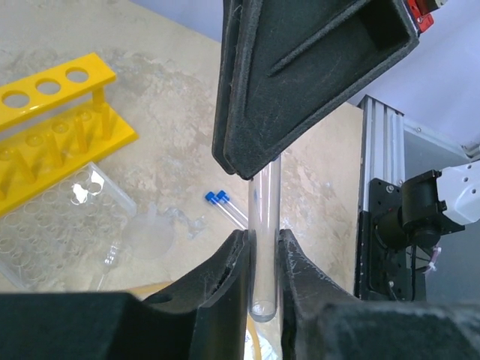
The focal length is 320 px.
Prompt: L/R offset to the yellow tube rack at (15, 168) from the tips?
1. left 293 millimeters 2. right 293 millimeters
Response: 1

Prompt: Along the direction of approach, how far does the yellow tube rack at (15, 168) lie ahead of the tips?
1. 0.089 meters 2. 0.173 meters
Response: 2

